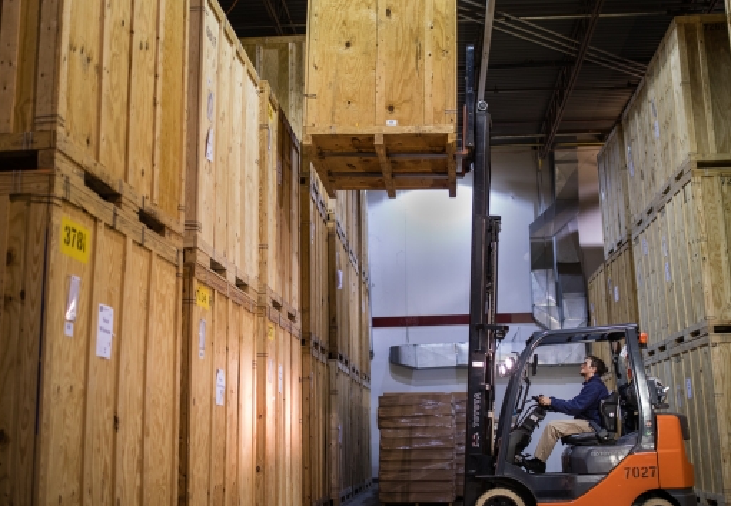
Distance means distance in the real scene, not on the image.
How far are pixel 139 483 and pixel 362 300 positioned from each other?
14.4 metres

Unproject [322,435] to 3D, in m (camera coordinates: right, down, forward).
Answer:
(-0.57, 2.43, 12.34)

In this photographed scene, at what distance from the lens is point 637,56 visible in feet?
62.1

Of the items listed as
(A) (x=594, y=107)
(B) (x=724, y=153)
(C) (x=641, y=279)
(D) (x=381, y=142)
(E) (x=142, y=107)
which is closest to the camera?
(E) (x=142, y=107)

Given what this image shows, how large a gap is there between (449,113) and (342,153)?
130cm

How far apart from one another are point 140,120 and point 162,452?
1921mm

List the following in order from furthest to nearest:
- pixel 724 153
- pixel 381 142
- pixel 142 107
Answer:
pixel 724 153
pixel 381 142
pixel 142 107

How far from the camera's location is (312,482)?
11.5 m

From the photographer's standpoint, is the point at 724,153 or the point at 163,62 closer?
the point at 163,62

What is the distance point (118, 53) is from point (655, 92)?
9735 mm

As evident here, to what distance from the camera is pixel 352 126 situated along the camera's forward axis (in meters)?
8.51

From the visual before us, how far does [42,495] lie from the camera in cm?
375

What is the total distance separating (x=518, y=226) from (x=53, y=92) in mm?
20524

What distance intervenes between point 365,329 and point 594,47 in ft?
24.1

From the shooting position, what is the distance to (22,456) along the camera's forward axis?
12.3 ft

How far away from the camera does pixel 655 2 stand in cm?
1664

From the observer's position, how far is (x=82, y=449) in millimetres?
4193

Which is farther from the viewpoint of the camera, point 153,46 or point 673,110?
point 673,110

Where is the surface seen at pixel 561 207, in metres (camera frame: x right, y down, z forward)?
(4.82, -1.11, 22.87)

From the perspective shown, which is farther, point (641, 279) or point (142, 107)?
point (641, 279)

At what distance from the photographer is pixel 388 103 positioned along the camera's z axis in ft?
28.0

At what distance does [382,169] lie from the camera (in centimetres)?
953

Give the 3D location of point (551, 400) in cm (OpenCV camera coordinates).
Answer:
(177, 141, 891)
